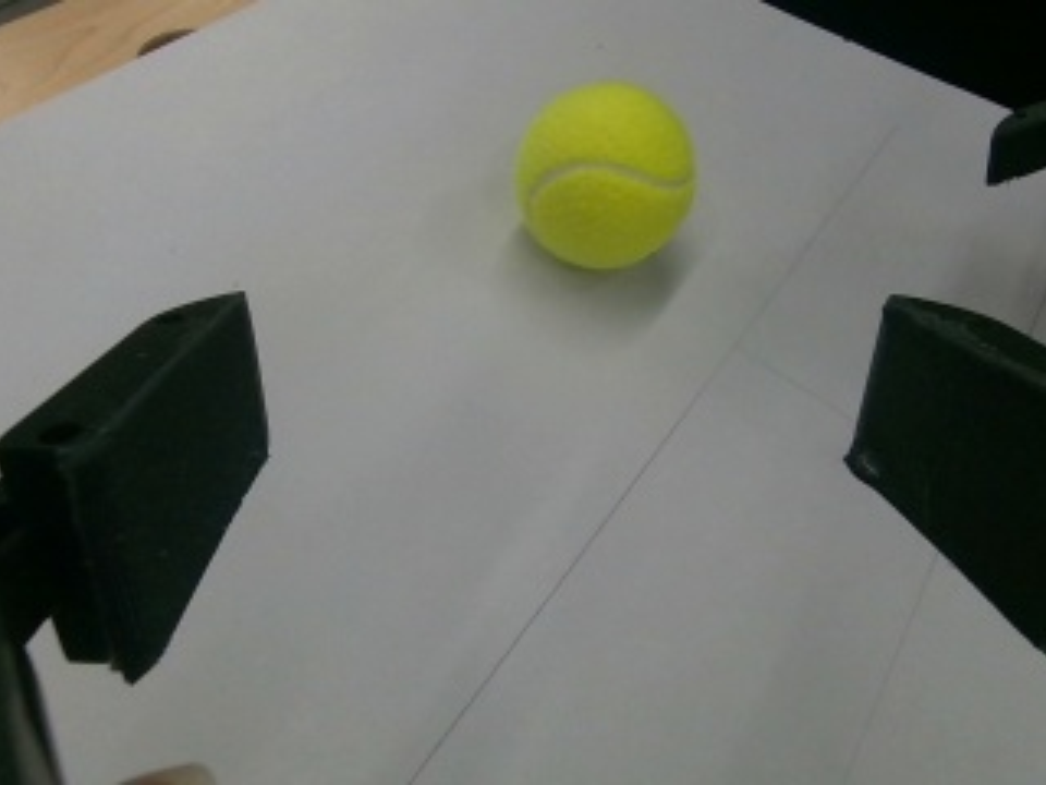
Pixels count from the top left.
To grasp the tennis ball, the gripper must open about 6.2 centimeters.
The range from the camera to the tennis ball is 23.3 centimeters.
